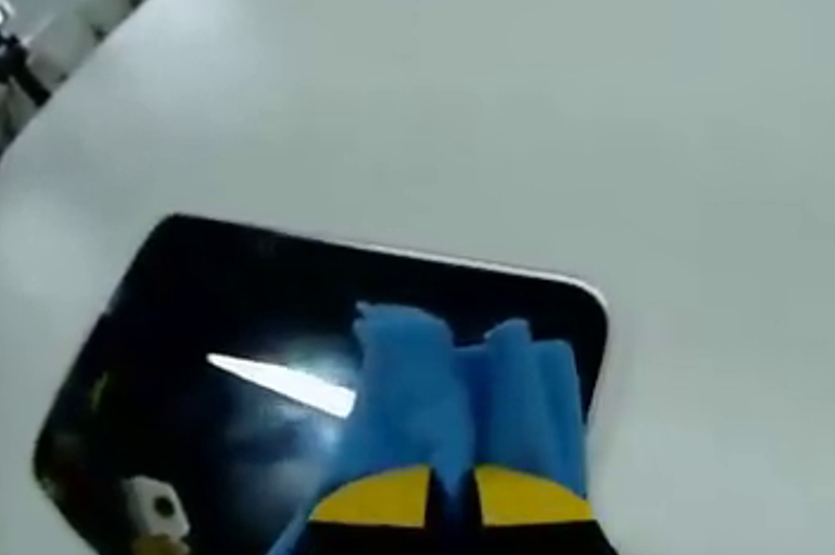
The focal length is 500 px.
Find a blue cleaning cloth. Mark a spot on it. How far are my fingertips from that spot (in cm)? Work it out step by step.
Where the fingertips would meet: at (469, 449), depth ≈ 12.8 cm
Blue cleaning cloth: at (440, 406), depth ≈ 11.2 cm
Ahead = object depth - fingertip depth = 11.2 - 12.8 = -1.6 cm
Right of the fingertips ≈ -0.8 cm
Down from the fingertips ≈ -1.8 cm
Distance = √(ahead² + right² + down²) = √((-1.6)² + (-0.8)² + (-1.8)²) = 2.5 cm
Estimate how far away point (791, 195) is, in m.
0.15
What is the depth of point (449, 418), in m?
0.11
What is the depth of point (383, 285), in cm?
17.4
